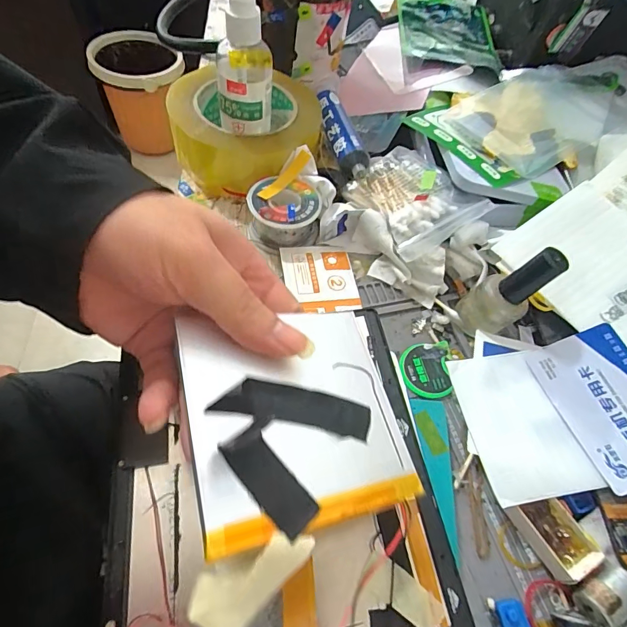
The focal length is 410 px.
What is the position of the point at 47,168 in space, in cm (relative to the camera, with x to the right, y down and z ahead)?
(-10.3, -5.6, 15.8)

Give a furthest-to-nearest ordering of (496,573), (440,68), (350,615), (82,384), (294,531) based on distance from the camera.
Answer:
(82,384), (440,68), (496,573), (350,615), (294,531)

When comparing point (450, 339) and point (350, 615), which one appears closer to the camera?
point (350, 615)

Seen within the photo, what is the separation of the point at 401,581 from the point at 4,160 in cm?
24.1

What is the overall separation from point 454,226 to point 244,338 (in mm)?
186

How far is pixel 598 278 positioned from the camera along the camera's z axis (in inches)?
10.36

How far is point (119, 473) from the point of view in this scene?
20.6cm

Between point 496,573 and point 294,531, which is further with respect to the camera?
point 496,573

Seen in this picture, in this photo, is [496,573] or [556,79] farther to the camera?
[556,79]

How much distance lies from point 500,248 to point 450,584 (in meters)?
0.211

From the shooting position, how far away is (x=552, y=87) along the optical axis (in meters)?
0.354

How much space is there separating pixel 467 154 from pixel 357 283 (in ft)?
0.423

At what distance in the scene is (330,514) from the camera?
0.519 feet

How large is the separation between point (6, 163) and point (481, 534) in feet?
0.915

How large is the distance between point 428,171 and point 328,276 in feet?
0.373

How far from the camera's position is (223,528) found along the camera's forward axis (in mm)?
141

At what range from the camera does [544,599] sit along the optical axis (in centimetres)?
20.6

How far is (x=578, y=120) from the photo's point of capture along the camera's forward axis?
337mm

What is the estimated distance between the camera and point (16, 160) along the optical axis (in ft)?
0.513

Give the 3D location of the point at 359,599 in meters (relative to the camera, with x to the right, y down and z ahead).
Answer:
(0.021, 0.129, 0.184)

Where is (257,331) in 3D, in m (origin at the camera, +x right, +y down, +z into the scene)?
(-0.024, 0.008, 0.175)

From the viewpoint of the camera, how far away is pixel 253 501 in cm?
14.9

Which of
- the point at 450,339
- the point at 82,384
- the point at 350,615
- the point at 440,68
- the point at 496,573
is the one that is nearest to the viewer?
the point at 350,615
